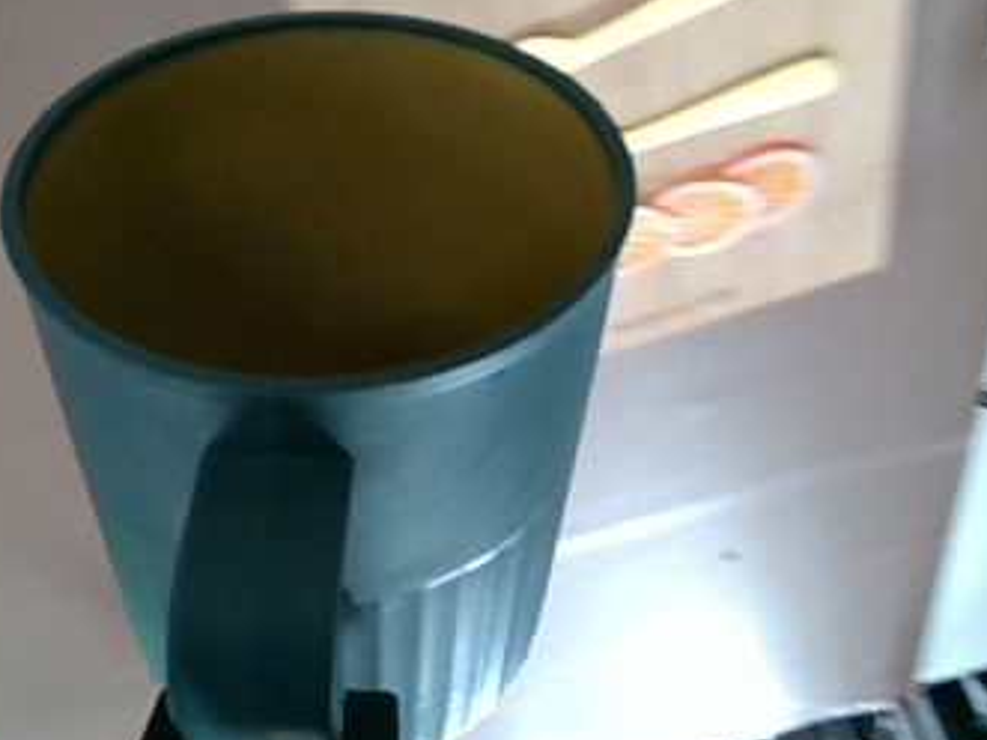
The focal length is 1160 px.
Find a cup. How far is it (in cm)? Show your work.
Position in the image: (314, 243)
Endpoints: (257, 18), (485, 712)
Size in the image = √((485 − 257)² + (712 − 18)²) = 730 px
True size ≈ 11.0 cm
Depth = focal length × true size / size in the image = 1160 × 11.0 / 730 = 17.5 cm
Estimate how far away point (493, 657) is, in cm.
16.8
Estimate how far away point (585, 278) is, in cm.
13.1
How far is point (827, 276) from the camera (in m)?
0.654
